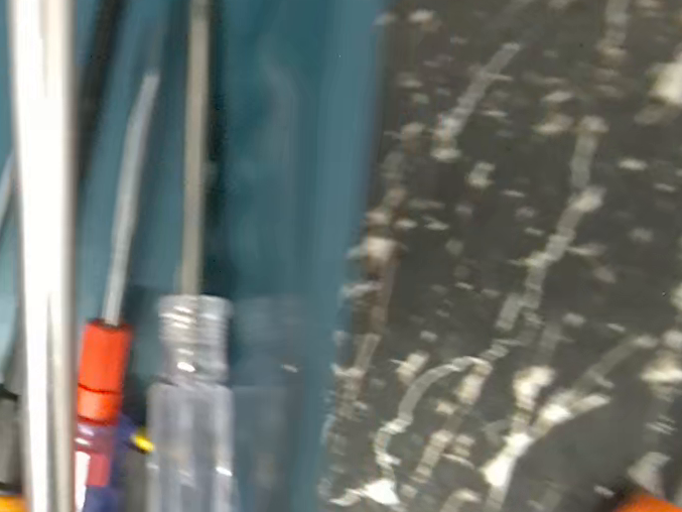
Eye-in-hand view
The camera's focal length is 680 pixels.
The camera sees point (662, 260) at a depth of 19.6cm.
Measured from the camera, point (593, 371) is 19.4cm away.
The picture puts point (657, 91) at a depth of 19.7cm.
The Euclidean distance from point (226, 69) to point (468, 23) measures 5.8cm.
From the lens, point (468, 23) is about 19.4cm away.
Looking through the camera, point (460, 317) is about 19.1cm away.
